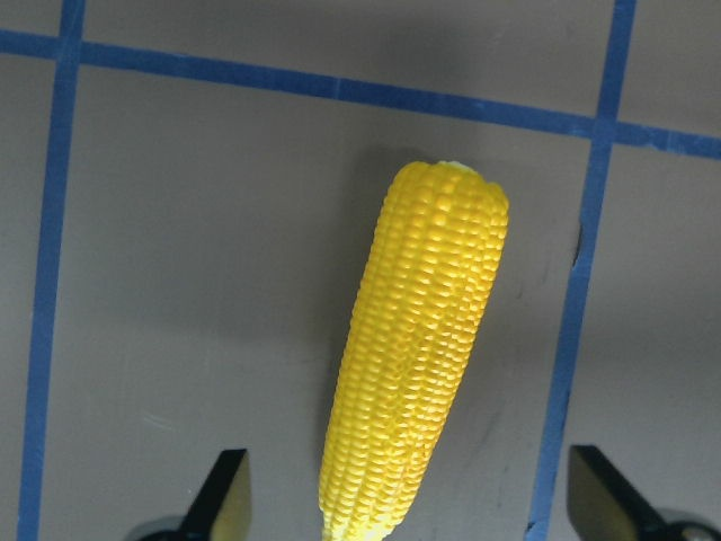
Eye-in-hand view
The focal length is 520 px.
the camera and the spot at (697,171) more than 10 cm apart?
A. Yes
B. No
A
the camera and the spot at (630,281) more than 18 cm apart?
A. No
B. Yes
B
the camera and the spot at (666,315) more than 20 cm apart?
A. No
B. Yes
B
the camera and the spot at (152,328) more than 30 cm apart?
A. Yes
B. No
B
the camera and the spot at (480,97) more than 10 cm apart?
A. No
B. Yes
B
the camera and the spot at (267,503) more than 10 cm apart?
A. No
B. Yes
B
